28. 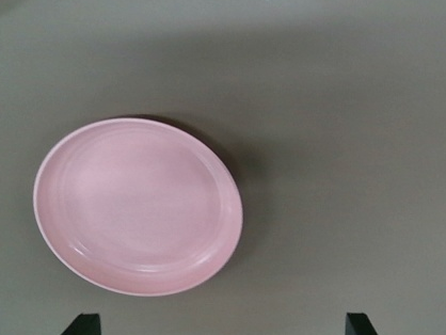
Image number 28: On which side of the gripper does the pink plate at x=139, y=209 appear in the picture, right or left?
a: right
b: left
b
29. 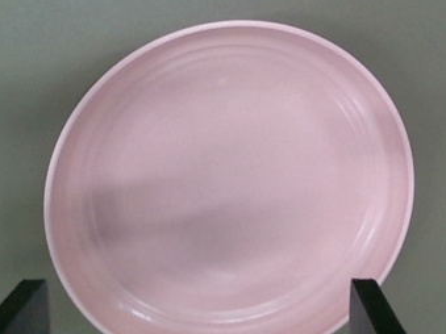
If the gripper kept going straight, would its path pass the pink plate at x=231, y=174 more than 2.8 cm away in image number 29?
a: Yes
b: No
b
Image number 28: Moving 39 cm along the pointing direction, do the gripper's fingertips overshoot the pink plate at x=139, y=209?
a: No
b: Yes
b
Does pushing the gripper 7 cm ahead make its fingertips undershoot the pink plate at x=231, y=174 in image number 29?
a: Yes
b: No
a
